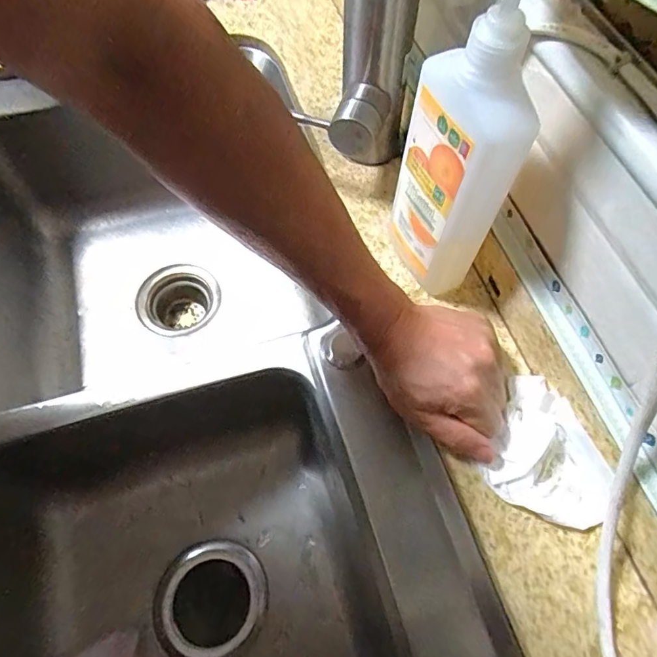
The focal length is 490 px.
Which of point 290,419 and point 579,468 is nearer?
point 579,468

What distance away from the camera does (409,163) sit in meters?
0.349

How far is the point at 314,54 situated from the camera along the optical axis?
0.552 metres

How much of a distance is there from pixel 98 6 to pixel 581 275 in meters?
0.313

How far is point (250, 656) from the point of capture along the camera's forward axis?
46.8 centimetres

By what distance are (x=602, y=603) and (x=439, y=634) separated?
0.107 meters

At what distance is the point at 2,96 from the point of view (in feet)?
1.785

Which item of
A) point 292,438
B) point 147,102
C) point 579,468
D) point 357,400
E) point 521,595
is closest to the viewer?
point 147,102

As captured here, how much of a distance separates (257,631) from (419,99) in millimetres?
485

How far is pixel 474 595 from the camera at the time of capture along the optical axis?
1.112ft

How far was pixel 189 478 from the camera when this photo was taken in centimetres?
53.3

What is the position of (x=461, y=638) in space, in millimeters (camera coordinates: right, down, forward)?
(90, 207, 334)

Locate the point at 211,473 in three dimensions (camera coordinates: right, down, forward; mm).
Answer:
(-124, 154, 536)

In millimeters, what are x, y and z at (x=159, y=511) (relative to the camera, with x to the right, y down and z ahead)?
(-173, 188, 520)

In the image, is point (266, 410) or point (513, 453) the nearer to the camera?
point (513, 453)

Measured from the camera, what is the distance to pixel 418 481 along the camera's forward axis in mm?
379

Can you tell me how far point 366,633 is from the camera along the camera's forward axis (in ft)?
1.537

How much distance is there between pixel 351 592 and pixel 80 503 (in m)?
0.276

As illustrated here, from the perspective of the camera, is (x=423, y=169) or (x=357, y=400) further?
(x=357, y=400)

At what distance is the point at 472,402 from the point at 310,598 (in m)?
0.294

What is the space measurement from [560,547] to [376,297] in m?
0.212

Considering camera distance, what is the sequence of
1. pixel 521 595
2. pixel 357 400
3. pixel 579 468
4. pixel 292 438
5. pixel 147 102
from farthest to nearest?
pixel 292 438, pixel 357 400, pixel 579 468, pixel 521 595, pixel 147 102

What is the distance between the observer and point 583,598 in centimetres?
32.3
